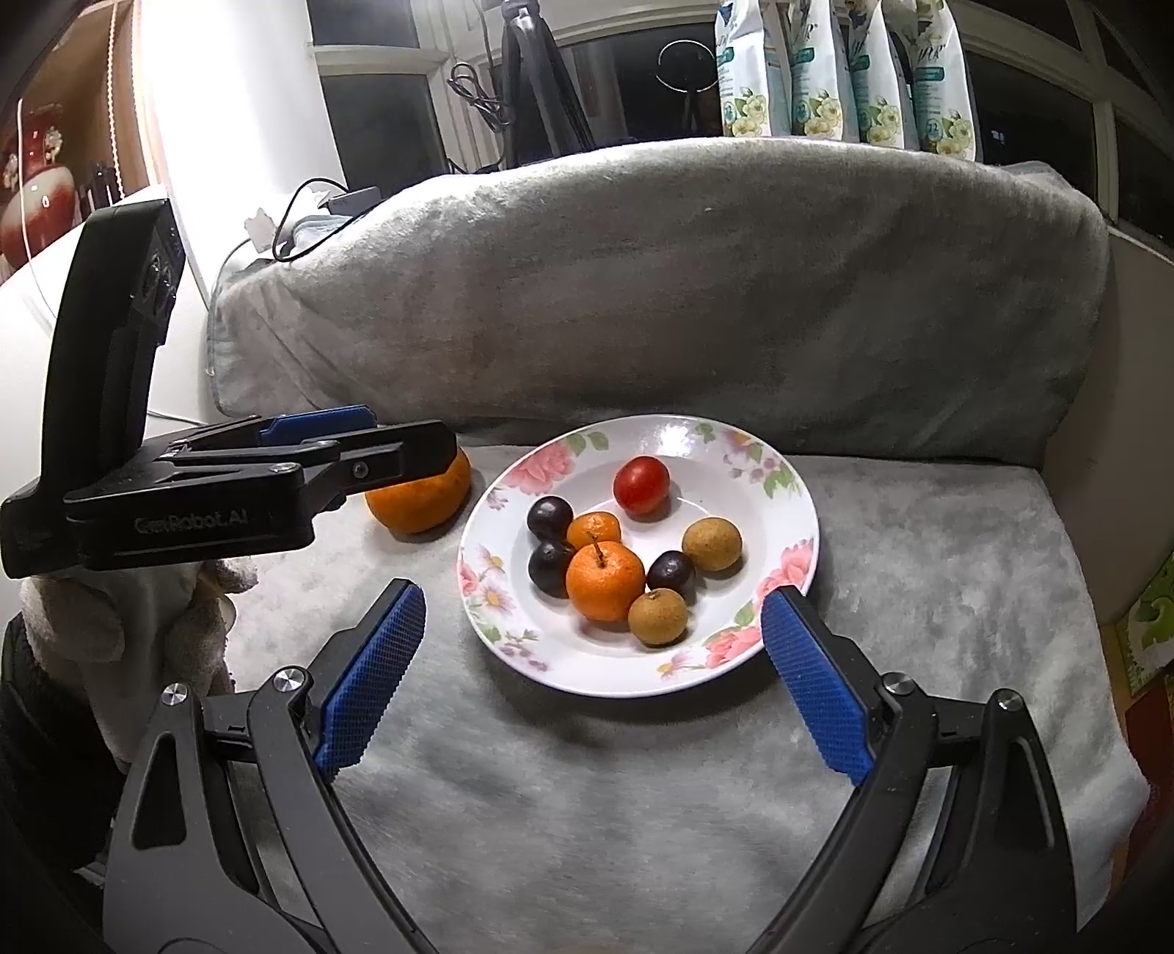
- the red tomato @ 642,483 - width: 3.3 cm
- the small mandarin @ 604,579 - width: 3.5 cm
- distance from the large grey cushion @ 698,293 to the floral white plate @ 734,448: 9.0 cm
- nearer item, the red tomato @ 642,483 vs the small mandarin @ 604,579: the small mandarin
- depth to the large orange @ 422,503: 26.3 cm
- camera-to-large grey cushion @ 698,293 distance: 23.1 cm
